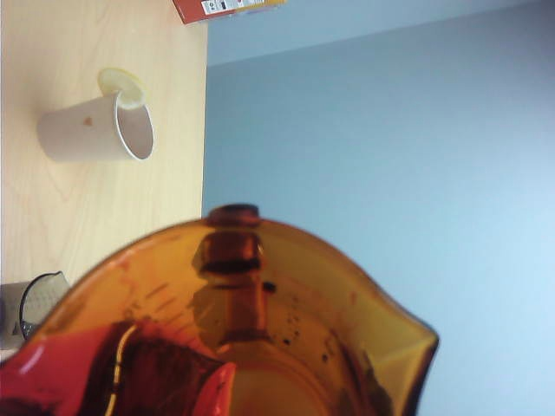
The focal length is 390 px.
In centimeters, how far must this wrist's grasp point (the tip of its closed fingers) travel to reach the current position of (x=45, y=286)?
28.1

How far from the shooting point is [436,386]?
148.2 cm

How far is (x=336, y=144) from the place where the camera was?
6.694 feet

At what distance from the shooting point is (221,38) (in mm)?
2330

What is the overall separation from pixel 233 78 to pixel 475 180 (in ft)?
4.83

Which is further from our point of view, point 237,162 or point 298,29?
point 298,29

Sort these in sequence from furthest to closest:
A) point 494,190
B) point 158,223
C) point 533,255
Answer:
point 494,190, point 533,255, point 158,223

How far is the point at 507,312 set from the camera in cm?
154.4

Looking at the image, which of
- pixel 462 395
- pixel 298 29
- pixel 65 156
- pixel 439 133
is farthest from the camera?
pixel 298 29

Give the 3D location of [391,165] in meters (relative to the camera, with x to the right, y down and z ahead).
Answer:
(0.532, -0.203, 1.927)

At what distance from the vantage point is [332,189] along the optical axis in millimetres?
1928

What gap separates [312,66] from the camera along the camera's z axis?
91.90 inches

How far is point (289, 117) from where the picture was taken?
85.90 inches

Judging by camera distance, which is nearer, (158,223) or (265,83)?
(158,223)

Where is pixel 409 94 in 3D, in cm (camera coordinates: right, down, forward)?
(67.8, -60.1, 211.0)

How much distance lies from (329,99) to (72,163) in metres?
1.90

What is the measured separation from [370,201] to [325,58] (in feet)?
3.27

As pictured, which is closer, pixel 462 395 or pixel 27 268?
pixel 27 268

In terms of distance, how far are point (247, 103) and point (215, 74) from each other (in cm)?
33.8

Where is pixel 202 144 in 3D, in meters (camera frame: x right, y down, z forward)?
(-0.179, -0.140, 0.882)

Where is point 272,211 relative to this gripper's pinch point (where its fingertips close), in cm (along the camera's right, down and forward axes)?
(-3.9, -1.2, 183.7)

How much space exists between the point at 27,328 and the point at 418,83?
2.19m

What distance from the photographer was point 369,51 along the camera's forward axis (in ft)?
7.57

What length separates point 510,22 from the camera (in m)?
2.22

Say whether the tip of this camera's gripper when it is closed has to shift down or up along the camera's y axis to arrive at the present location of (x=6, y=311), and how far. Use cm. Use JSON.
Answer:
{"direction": "down", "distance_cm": 3.8}

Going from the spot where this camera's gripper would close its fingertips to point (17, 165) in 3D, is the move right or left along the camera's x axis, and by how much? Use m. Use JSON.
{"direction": "left", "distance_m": 0.237}

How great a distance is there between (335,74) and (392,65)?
0.32 m
